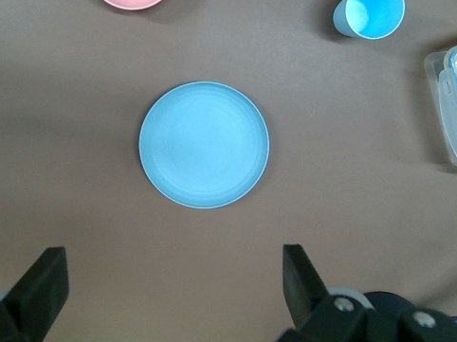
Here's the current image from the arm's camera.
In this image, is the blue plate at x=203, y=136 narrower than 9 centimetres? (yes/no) No
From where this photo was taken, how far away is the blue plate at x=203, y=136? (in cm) 58.7
